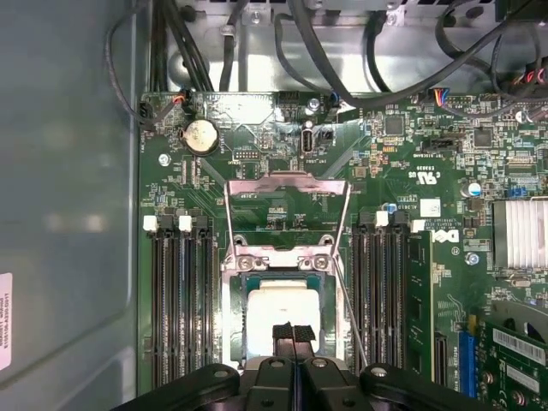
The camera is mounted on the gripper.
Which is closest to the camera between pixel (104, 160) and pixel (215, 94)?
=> Pixel (104, 160).
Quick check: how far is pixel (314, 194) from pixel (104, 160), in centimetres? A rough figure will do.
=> Approx. 12 centimeters.
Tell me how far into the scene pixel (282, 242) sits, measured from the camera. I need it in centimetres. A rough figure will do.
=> Approx. 21 centimeters.
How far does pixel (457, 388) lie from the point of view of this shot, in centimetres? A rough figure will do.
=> Approx. 21 centimeters.
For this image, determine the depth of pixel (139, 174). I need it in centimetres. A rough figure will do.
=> Approx. 22 centimeters.
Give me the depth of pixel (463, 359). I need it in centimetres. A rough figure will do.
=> Approx. 21 centimeters.
